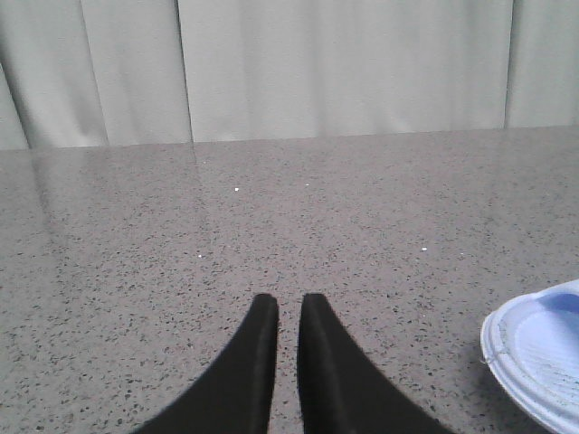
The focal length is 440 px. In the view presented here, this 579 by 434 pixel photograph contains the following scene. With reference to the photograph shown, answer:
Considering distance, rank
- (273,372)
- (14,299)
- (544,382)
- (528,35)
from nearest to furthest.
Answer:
(273,372) → (544,382) → (14,299) → (528,35)

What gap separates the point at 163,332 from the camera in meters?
0.254

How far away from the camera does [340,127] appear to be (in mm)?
637

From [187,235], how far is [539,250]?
26.3cm

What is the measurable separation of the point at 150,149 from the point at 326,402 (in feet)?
1.903

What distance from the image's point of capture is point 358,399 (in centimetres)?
7.1

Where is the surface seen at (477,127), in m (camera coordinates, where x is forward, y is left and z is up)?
(0.627, -0.261, 0.099)

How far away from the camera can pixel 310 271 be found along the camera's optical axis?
0.304 metres

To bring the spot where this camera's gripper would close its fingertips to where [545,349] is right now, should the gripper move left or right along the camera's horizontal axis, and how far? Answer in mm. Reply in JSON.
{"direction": "right", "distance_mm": 114}

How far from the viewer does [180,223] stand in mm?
385

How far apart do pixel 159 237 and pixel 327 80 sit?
35.4cm

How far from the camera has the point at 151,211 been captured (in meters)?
0.415

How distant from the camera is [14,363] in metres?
0.237

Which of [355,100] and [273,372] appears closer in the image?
[273,372]

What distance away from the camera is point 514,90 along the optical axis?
0.603m

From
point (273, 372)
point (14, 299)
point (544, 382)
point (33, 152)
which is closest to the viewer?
point (273, 372)

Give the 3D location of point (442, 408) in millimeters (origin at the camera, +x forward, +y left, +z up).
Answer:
(197, -67, -92)

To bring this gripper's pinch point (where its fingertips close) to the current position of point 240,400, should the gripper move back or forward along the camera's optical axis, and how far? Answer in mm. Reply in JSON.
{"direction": "back", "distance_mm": 47}

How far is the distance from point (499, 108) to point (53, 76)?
1.985 feet

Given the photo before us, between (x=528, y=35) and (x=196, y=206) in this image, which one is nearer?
(x=196, y=206)

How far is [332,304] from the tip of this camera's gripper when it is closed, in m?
0.159

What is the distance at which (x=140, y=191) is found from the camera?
1.518ft

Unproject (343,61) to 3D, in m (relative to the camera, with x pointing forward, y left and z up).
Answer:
(0.606, -0.072, 0.186)

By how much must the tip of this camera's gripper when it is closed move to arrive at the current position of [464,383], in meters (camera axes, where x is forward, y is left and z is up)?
(0.093, -0.081, -0.053)

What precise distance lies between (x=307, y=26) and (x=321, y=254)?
0.367 m

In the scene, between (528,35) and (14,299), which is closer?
(14,299)

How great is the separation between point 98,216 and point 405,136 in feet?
1.294
